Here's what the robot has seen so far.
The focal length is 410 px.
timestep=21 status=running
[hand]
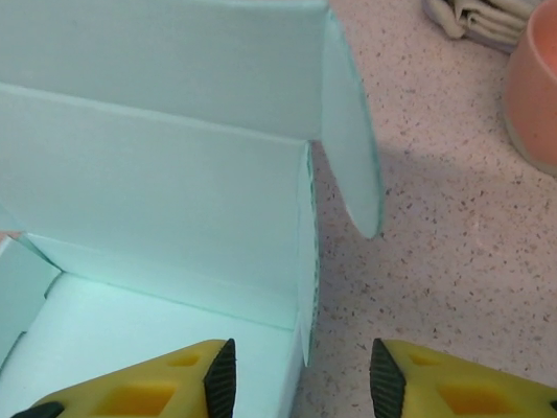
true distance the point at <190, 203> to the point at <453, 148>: 20.9 centimeters
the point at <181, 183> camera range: 12.8 centimeters
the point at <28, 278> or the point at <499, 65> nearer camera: The point at <28, 278>
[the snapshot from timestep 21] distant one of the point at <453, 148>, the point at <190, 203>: The point at <453, 148>
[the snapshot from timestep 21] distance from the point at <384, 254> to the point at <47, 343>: 18.9 centimeters
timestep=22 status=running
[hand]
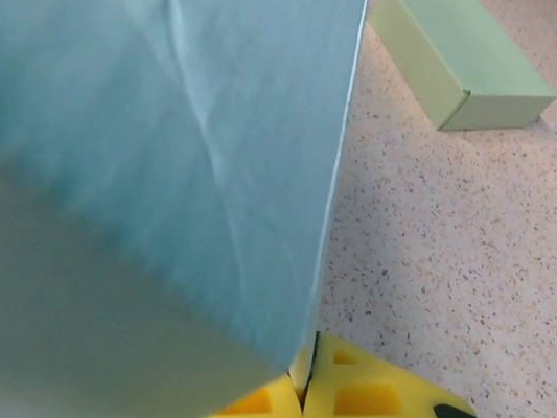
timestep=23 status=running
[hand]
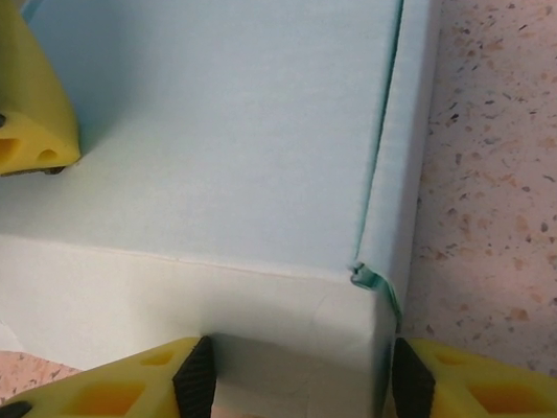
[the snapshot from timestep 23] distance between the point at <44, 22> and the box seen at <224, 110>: 9.9 centimeters
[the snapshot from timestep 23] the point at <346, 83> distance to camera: 8.7 centimeters
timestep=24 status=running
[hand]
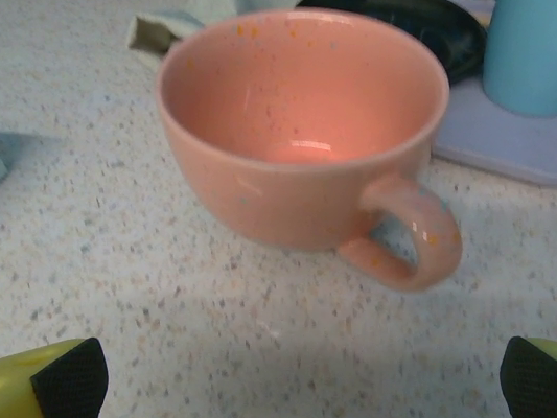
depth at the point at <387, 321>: 17.3 centimeters
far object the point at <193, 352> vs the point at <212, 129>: The point at <212, 129>
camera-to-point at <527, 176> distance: 21.8 centimeters
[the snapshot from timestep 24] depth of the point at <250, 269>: 19.3 centimeters
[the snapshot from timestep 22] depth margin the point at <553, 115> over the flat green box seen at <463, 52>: 6.1 centimeters
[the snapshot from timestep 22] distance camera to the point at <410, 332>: 22.5 centimeters
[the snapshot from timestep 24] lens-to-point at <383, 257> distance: 16.1 centimeters
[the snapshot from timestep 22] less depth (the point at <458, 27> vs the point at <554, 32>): The point at <458, 27>
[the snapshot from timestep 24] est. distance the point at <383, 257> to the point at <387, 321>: 3.2 centimeters
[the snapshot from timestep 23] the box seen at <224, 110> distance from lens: 9.8 centimeters
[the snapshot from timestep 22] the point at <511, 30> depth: 47.4 centimeters
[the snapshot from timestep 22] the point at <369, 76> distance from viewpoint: 34.7 centimeters
